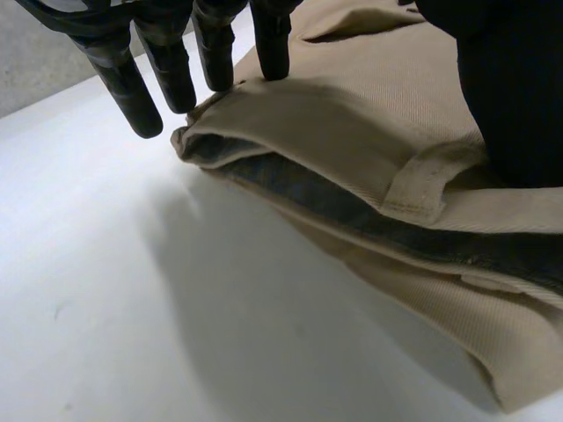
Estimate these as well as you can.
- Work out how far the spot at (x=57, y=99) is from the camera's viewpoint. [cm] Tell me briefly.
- About 50.9 centimeters.
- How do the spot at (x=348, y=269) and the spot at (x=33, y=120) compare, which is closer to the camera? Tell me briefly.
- The closer one is the spot at (x=348, y=269).
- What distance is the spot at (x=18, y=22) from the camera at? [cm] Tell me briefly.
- Its depth is about 48.1 centimeters.
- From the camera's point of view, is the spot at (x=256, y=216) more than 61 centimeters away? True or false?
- False.
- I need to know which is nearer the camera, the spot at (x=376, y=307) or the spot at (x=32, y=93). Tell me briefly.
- Should be the spot at (x=376, y=307).
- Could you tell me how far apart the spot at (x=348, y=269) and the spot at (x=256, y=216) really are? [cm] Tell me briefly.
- Roughly 9.1 centimeters.
